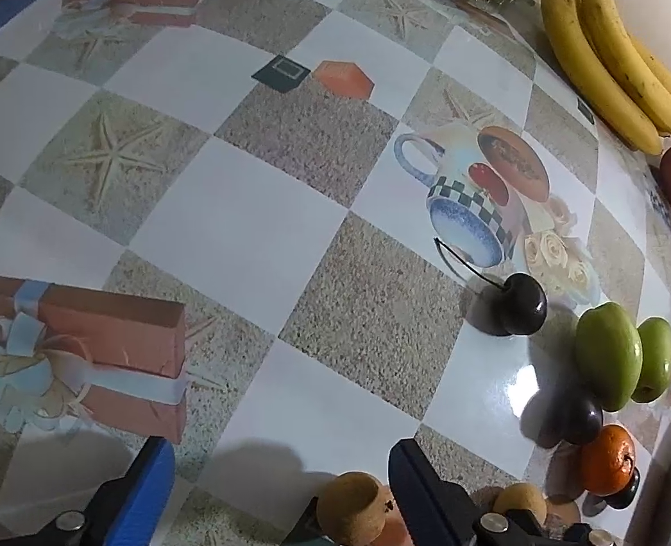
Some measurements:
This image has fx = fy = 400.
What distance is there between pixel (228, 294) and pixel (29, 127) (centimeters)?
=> About 12.9 cm apart.
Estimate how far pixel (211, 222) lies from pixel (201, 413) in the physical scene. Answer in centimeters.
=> I get 7.1 cm.
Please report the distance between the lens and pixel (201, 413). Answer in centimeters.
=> The depth is 12.3 cm.
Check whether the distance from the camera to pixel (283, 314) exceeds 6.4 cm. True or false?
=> true
